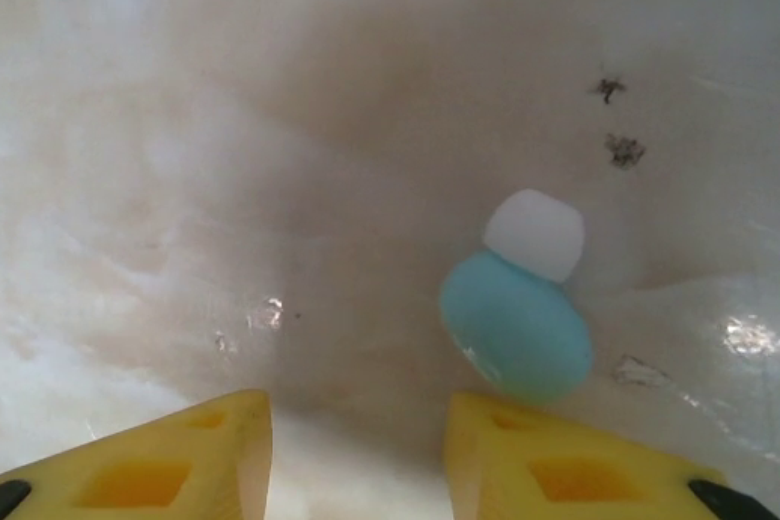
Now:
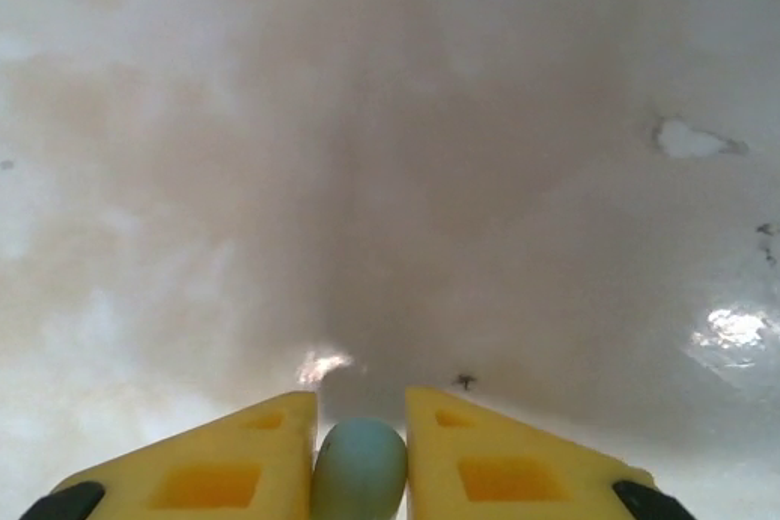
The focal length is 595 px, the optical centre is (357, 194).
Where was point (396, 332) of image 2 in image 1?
[527, 13]
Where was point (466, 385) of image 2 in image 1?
[607, 96]
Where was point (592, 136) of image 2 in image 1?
out of view
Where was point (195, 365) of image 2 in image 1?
[235, 58]
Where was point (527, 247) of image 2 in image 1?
out of view
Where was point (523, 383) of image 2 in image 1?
[689, 96]
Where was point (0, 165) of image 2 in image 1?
out of view
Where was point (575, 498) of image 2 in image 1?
on the gripper
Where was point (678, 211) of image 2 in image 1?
out of view
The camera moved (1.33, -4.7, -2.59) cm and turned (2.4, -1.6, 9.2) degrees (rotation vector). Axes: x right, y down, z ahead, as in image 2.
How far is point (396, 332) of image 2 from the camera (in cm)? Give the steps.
In image 1: (527, 13)
Lens distortion: small
Corrected for the turn = (527, 13) rotated by (-2.4, 1.6, -9.2) degrees = (514, 13)
Parallax in y = 13 - 332 = -319 px
Pixels from centre = 13 - 194 = -181 px
Depth = (focal length * move down - pixels from centre * move ahead) / parallax = (595 * (-4.7) - (-181) * (-2.59)) / (-319) = (-2796.5 - 468.79) / (-319) = -3265.29 / (-319) = 10.2 cm
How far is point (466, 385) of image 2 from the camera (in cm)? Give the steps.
In image 1: (607, 96)
Lens distortion: small
Corrected for the turn = (607, 96) rotated by (-2.4, 1.6, -9.2) degrees = (608, 80)
Parallax in y = 80 - 385 = -305 px
Pixels from centre = 80 - 194 = -114 px
Depth = (focal length * move down - pixels from centre * move ahead) / parallax = (595 * (-4.7) - (-114) * (-2.59)) / (-305) = (-2796.5 - 295.26) / (-305) = -3091.76 / (-305) = 10.1 cm
